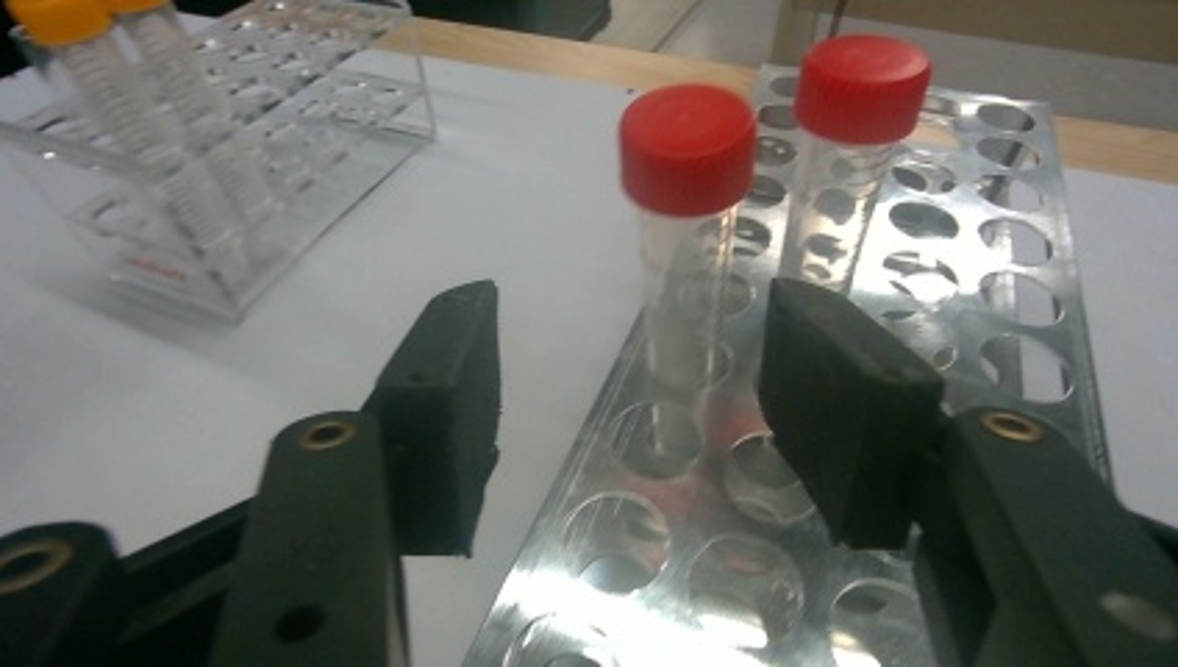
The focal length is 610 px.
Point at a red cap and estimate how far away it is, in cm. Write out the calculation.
Pixel: (690, 123)
Opposite edges: (623, 150), (754, 150)
Size in the image = 754 − 623 = 131 px
Real size ≈ 1.9 cm
Depth = focal length × real size / size in the image = 610 × 1.9 / 131 = 8.8 cm
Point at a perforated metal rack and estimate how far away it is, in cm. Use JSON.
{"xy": [682, 571], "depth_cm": 10.6}
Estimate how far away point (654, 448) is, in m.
0.123
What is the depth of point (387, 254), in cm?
27.8
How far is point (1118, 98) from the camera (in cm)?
167.7
